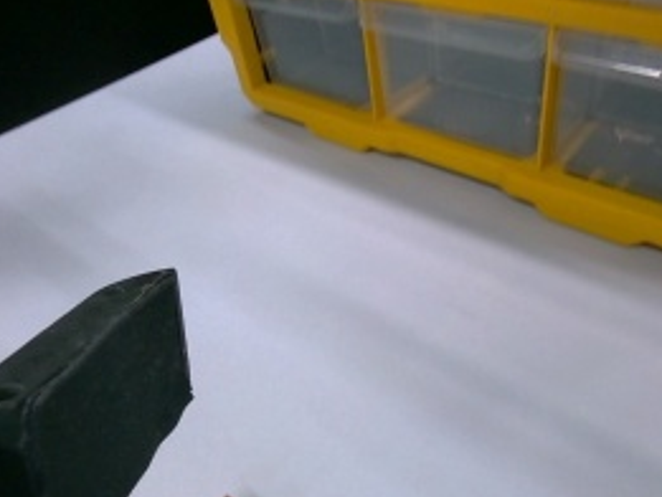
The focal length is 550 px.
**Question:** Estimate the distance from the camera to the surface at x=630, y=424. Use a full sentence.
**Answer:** The range from the camera to the surface at x=630, y=424 is 20.6 centimetres.

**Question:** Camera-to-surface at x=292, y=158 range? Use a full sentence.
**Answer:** The picture puts the surface at x=292, y=158 at a depth of 40.2 centimetres.

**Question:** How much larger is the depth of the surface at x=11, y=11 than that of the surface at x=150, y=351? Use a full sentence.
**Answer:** Relative to the surface at x=150, y=351, the surface at x=11, y=11 is further back by 106.8 centimetres.

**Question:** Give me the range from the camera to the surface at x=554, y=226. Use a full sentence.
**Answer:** The depth of the surface at x=554, y=226 is 30.0 centimetres.

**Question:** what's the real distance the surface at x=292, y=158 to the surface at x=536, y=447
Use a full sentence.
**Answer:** Between the surface at x=292, y=158 and the surface at x=536, y=447, the distance is 26.4 centimetres.

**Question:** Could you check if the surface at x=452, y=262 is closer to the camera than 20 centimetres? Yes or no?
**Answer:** No

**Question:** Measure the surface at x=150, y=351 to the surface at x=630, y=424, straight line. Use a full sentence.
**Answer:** Measured in 3D, the distance from the surface at x=150, y=351 to the surface at x=630, y=424 is 19.8 centimetres.

